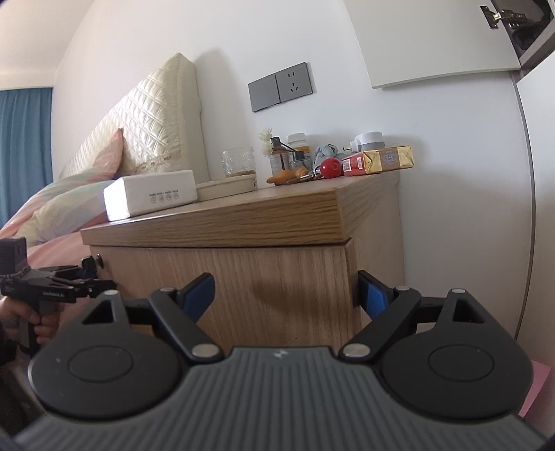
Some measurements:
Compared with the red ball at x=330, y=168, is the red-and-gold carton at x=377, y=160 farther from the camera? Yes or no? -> No
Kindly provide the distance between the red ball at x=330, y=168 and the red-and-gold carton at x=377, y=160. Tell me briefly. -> Roughly 13.4 cm.
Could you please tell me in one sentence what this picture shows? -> A robot gripper's black fingers are in front of a wooden piece of furniture with assorted small items on top, in a room with a bed, a curtain and white walls.
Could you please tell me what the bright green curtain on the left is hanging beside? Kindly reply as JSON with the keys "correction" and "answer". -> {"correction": "The curtain on the left is blue, not bright green.", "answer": "It hangs beside a bed with a pale padded headboard."}
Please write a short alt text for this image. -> A black two-fingered gripper faces a wooden cabinet in a bedroom.
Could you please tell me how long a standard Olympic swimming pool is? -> A standard Olympic swimming pool is 50 metres long.
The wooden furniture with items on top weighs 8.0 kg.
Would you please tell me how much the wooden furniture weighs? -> 8.0 kg
